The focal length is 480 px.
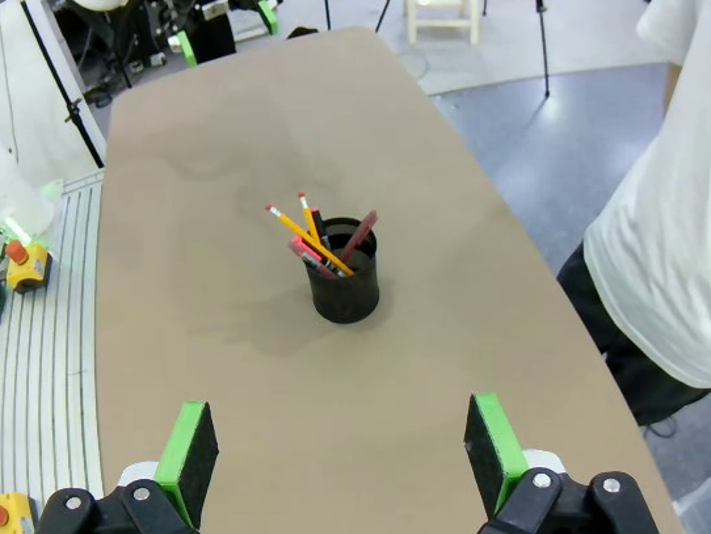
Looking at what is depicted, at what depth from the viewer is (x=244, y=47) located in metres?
2.801

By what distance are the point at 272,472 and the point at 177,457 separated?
0.401 m

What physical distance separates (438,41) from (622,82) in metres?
1.158

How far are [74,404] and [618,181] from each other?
2192 millimetres

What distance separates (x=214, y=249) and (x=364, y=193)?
0.750 ft

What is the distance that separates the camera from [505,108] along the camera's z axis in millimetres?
2278

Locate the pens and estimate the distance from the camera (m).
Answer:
(316, 243), 0.505 m

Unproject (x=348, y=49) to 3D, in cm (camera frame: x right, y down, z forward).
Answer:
(-1.2, -46.1, 94.0)

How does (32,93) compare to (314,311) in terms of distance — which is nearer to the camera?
(314,311)

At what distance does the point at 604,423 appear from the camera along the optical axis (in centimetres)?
46.4

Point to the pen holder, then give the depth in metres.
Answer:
(344,287), 0.513 metres

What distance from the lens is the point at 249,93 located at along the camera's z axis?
0.872m

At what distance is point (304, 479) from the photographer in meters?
0.460

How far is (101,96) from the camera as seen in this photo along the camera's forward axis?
2.509m

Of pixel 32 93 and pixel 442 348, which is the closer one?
pixel 442 348

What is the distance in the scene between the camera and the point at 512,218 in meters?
0.640

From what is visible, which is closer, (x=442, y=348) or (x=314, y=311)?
(x=442, y=348)

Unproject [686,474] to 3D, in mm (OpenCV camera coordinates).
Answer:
(1053, 640, 1142)

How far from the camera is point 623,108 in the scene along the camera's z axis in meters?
2.255
